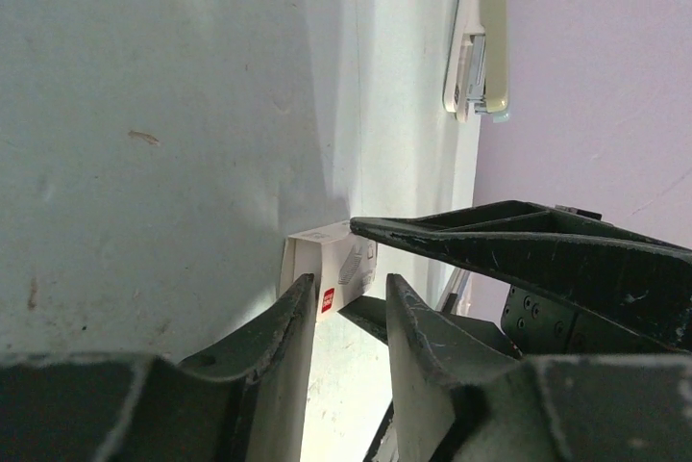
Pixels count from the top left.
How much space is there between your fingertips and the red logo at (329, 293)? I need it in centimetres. ~1.2 centimetres
